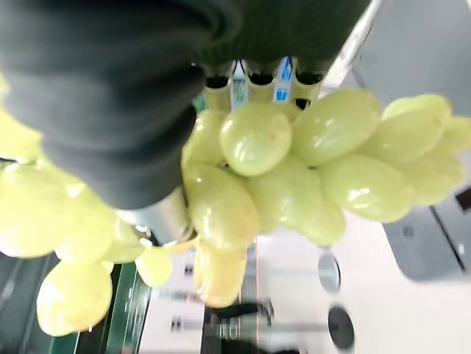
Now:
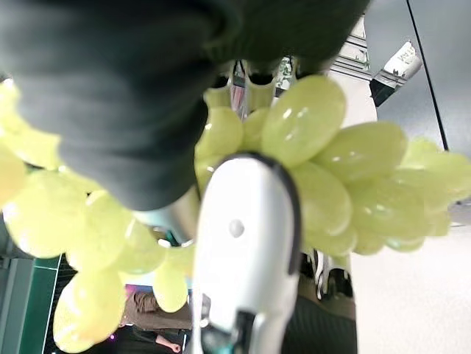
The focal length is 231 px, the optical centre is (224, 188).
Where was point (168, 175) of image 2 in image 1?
on the gripper
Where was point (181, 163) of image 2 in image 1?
on the gripper
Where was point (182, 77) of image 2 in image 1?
on the gripper
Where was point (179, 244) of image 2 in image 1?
on the gripper
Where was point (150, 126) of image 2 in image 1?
on the gripper
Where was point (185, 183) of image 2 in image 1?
on the gripper
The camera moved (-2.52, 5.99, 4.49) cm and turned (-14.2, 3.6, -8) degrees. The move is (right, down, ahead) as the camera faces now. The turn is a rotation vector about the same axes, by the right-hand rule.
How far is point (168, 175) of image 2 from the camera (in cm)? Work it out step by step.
Same point in image 1: it moves with the camera, so can't triangulate
Depth by eye ~ 6.5 cm
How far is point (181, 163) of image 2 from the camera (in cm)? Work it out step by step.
Same point in image 1: it moves with the camera, so can't triangulate
Depth by eye ~ 6.5 cm
